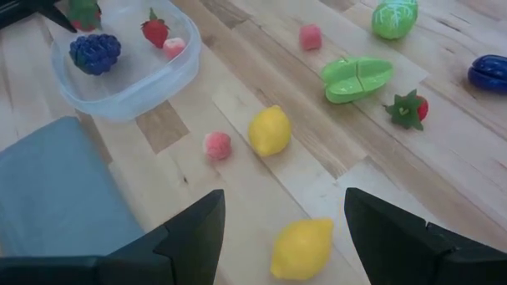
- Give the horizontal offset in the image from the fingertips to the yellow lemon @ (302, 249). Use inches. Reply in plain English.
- 0.9 in right, roughly.
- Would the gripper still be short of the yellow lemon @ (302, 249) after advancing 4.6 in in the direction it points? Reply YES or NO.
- NO
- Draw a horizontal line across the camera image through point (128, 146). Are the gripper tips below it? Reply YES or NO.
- YES.
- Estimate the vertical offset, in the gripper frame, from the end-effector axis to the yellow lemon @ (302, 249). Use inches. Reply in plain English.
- Move 3.5 in down.
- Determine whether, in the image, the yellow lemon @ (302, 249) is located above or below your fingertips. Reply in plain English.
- In the image, the yellow lemon @ (302, 249) is below the fingertips.
